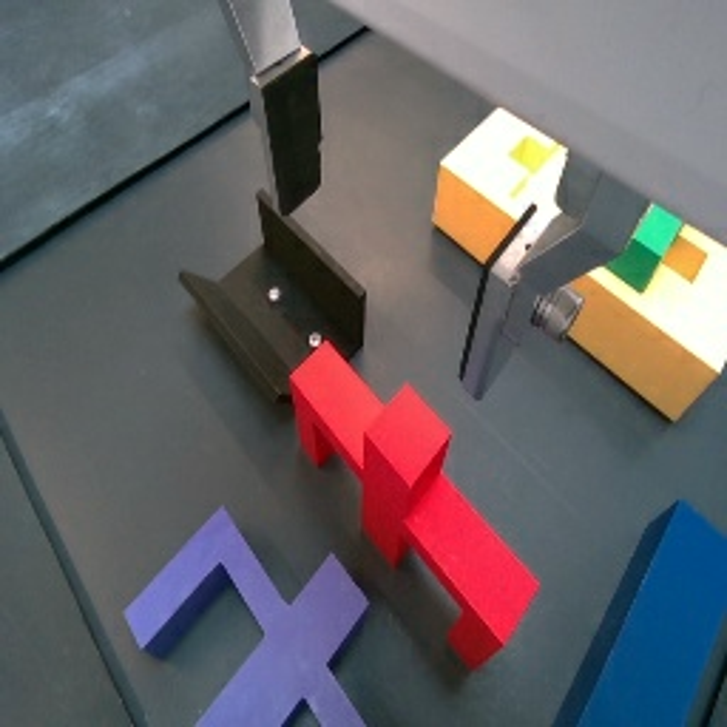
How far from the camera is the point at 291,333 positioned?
0.357 m

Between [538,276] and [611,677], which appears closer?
[538,276]

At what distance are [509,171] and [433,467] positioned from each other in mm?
239

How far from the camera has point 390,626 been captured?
0.268 metres

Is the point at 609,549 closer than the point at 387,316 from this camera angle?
Yes

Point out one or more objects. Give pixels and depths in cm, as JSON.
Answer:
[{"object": "yellow board", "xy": [637, 342], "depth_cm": 31.5}]

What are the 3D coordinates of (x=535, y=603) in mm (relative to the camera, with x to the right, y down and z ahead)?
(112, 112, 273)

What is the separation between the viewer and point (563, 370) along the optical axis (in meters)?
0.348

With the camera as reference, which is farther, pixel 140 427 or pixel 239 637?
pixel 140 427

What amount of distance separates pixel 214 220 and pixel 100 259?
0.104 m

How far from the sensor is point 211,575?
0.255 metres

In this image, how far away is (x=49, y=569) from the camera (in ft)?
0.868

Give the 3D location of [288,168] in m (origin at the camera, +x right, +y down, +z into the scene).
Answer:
(-0.025, -0.054, 0.163)

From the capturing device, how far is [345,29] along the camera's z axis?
21.83 inches

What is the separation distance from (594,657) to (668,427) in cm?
15.6

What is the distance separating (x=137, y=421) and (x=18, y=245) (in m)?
0.192

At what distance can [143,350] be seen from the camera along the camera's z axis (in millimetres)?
355

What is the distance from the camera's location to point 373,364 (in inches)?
13.82
